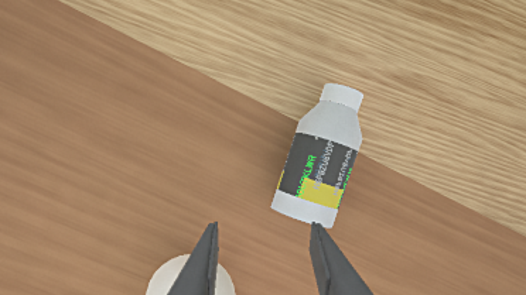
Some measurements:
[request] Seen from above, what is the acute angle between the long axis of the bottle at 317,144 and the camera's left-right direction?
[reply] 72°.
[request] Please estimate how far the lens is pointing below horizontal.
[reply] 80°.
